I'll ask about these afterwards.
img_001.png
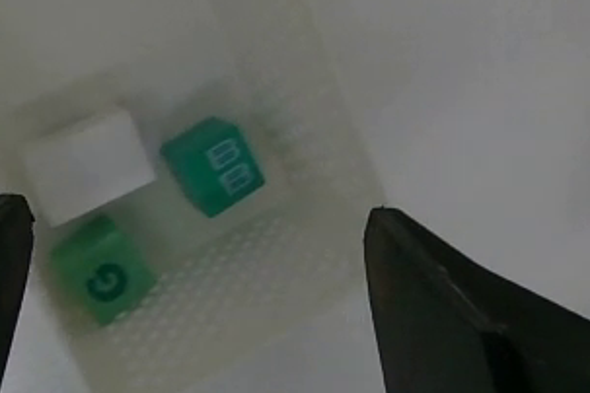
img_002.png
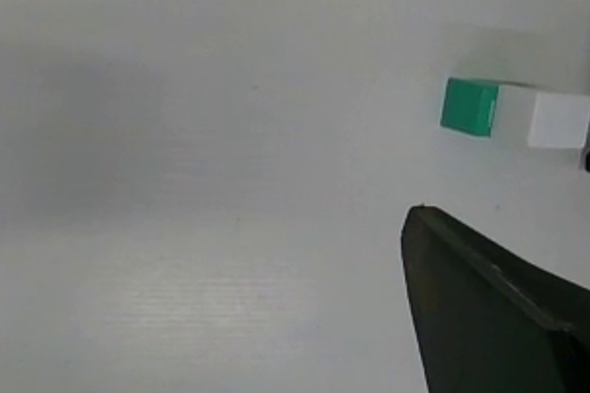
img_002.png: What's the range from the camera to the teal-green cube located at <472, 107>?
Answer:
43.4 cm.
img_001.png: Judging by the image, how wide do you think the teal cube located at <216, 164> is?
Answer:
I'd say 3.3 cm.
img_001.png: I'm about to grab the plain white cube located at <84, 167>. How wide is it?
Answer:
I'd put it at 4.8 cm.
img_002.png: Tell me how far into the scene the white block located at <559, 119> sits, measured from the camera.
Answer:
The depth is 41.3 cm.
